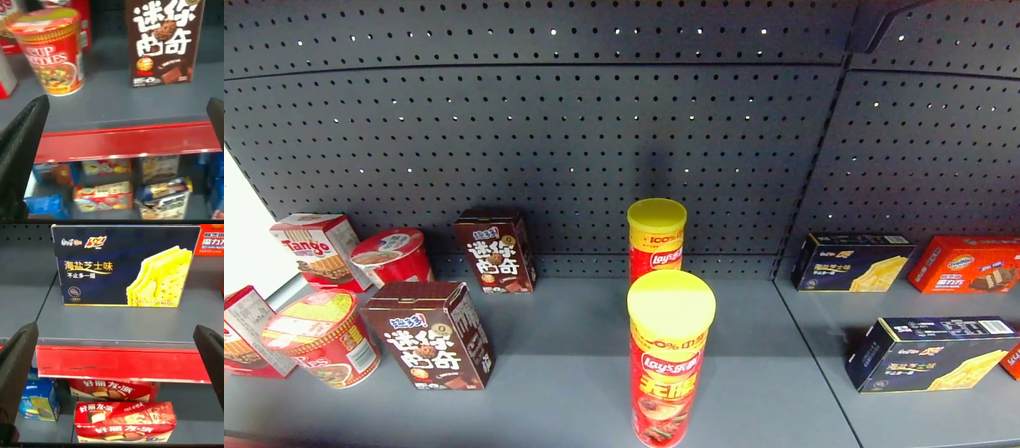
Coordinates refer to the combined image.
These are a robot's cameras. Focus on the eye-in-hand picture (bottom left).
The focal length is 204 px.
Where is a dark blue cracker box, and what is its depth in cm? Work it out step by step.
Pixel: (126, 264)
Endpoints: (56, 265), (189, 265)
Size in pixels = 189 - 56 = 133 px
Real size ≈ 16.7 cm
Depth = focal length · real size / size in pixels = 204 · 16.7 / 133 = 25.6 cm
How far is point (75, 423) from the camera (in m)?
0.492
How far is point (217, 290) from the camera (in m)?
0.330
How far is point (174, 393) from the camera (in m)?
0.641
